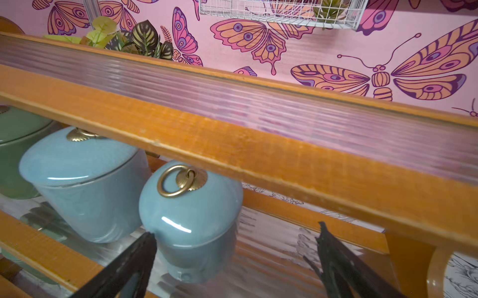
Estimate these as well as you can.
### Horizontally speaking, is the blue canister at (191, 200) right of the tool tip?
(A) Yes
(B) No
B

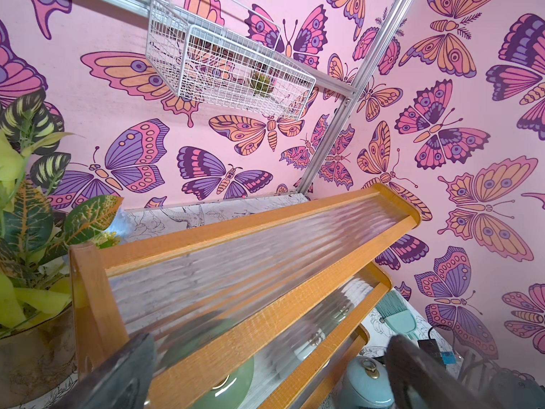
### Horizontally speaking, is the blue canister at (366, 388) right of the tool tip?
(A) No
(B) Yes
B

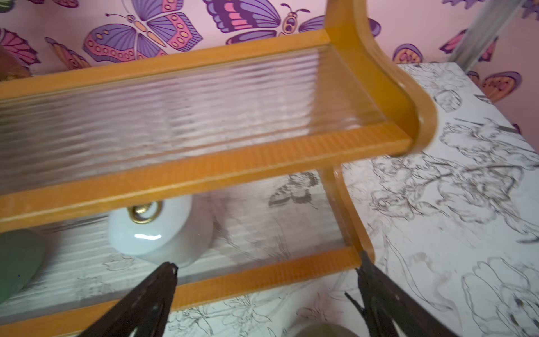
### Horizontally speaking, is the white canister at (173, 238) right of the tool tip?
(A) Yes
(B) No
B

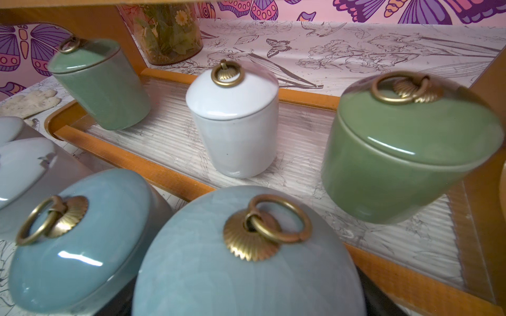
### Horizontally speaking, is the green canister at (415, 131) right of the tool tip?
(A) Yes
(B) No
A

